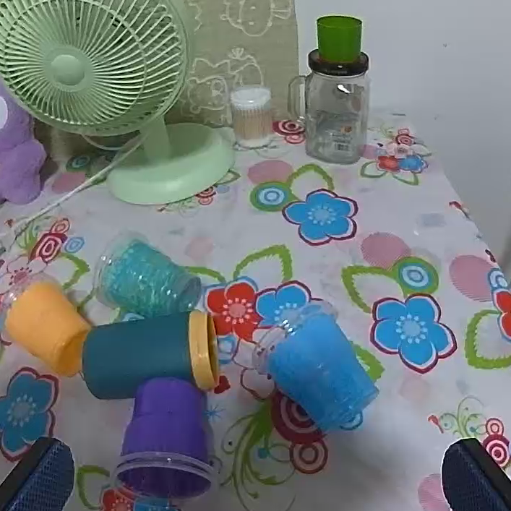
To fit around the purple cup at x=165, y=454, the fingers should spread 60 millimeters.
From where the picture was taken, the purple cup at x=165, y=454 is about 266 millimeters away.
The green fan at x=89, y=27 appears at a camera distance of 305 millimeters.
